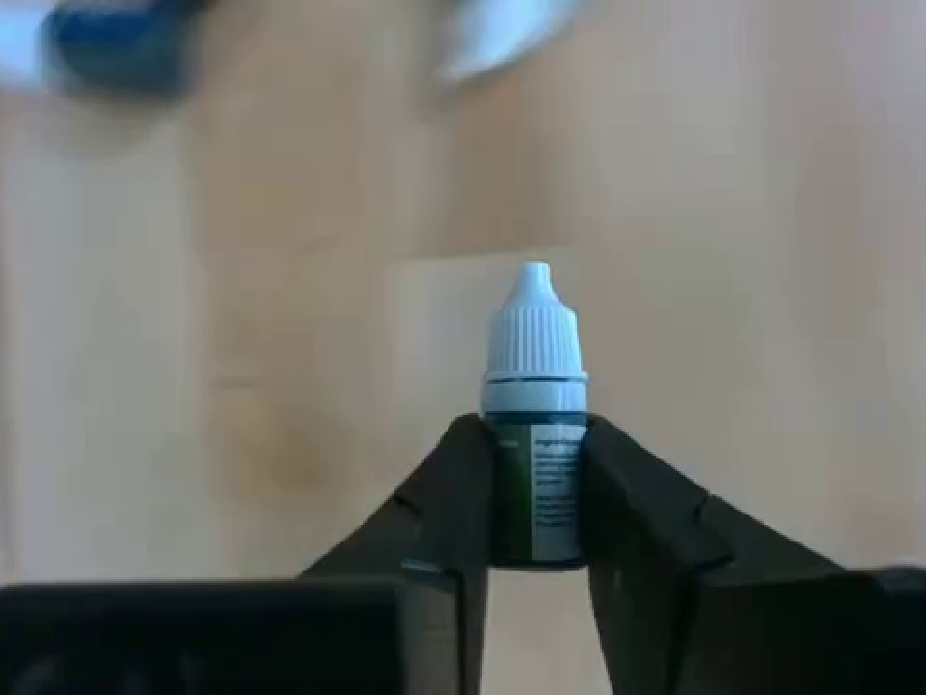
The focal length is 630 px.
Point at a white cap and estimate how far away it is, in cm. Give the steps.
Position in the image: (535, 338)
Edge pixels: (492, 321), (575, 321)
Size in the image = 575 - 492 = 83 px
True size ≈ 1.4 cm
Depth = focal length × true size / size in the image = 630 × 1.4 / 83 = 10.6 cm
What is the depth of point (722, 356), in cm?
14.7
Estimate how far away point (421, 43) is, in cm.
15.4
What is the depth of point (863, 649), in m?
0.038
